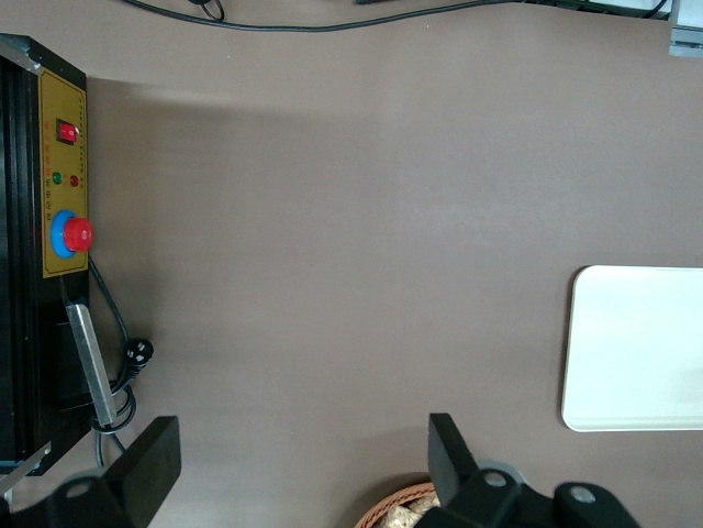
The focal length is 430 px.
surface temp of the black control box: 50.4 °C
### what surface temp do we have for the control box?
50.4 °C

### Estimate the distance that separates the tray at (x=637, y=342) and the spot at pixel (x=108, y=294).
approximately 30.2 inches

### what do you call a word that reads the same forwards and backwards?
a palindrome

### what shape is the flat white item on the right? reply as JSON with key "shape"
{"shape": "rounded rectangle"}

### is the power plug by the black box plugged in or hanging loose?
hanging loose

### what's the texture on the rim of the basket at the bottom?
The rim has a woven, braided texture.

